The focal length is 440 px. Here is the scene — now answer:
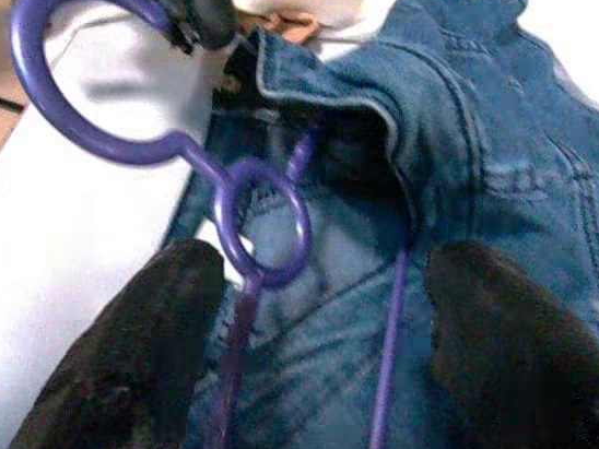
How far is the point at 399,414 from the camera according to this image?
0.161 meters

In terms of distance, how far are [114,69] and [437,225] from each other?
188 mm

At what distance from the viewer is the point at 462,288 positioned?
3.39 inches

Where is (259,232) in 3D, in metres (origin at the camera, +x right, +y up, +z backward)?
(-0.017, -0.003, -0.190)

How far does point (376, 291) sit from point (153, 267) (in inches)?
4.58

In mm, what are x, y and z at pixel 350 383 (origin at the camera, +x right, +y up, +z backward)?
(18, -58, -163)

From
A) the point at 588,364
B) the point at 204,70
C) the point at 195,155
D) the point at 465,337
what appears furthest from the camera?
the point at 204,70

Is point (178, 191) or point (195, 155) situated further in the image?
point (178, 191)

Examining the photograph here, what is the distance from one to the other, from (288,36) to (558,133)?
0.578ft

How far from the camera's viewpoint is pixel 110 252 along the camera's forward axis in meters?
0.185

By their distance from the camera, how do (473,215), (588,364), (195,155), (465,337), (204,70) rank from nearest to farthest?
(588,364)
(465,337)
(195,155)
(473,215)
(204,70)

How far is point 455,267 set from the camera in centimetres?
9.0

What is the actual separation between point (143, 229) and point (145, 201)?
0.015 m

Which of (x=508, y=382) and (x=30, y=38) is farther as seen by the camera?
(x=30, y=38)

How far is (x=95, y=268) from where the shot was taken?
0.592 ft

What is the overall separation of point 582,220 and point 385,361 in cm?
12.5

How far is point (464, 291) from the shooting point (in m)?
0.086

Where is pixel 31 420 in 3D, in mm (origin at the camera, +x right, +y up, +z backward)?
(-35, -26, -58)

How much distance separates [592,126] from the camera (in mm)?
289

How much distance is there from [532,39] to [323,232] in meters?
0.237

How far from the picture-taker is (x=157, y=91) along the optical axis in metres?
0.235

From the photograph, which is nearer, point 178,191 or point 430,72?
point 430,72

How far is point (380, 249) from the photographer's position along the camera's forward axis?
192 millimetres
